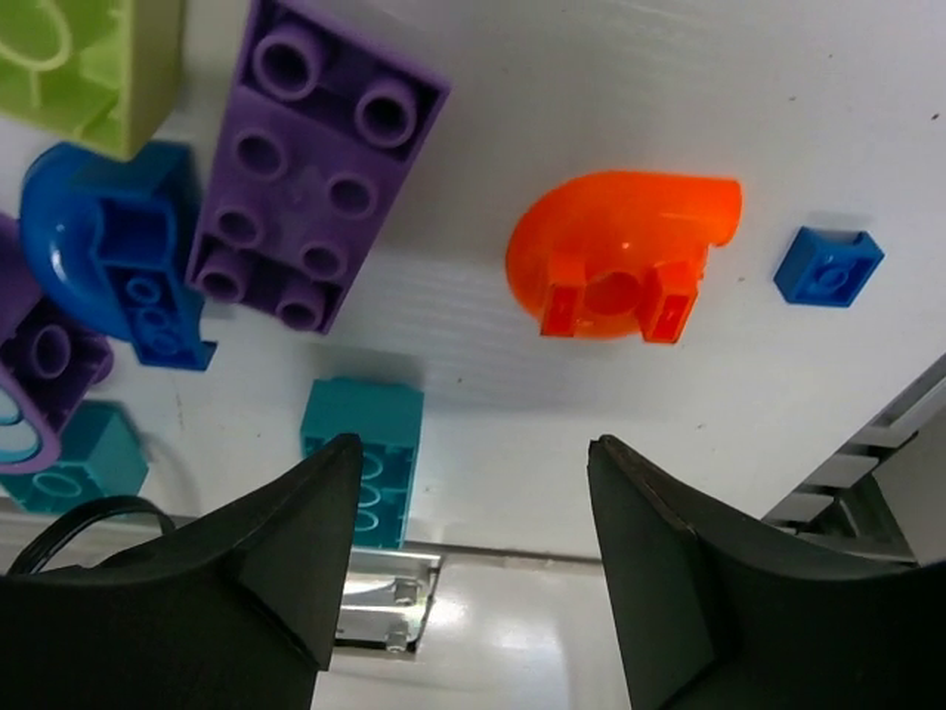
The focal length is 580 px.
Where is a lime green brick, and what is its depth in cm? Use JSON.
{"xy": [90, 67], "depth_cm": 8.9}
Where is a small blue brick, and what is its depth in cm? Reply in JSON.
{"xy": [825, 269], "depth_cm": 13.0}
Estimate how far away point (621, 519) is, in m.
0.117
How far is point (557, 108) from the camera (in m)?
0.113
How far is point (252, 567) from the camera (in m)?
0.078
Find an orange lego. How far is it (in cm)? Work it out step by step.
Position in the image: (606, 258)
Edge pixels: (509, 248), (706, 261)
Apparent size = √((706 - 509)² + (261 - 248)²) = 197 px
Physical size ≈ 4.4 cm
Distance = focal length · physical size / apparent size = 580 · 4.4 / 197 = 13.0 cm
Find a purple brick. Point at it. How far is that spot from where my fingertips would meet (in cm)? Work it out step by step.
Where the fingertips would meet: pixel (472, 447), depth ≈ 14.9 cm
Purple brick: pixel (330, 117), depth ≈ 9.5 cm
Ahead = object depth - fingertip depth = 9.5 - 14.9 = -5.4 cm
Right of the fingertips ≈ -2.2 cm
Down from the fingertips ≈ -6.2 cm
Straight-line distance = √(ahead² + right² + down²) = √((-5.4)² + (-2.2)² + (-6.2)²) = 8.5 cm
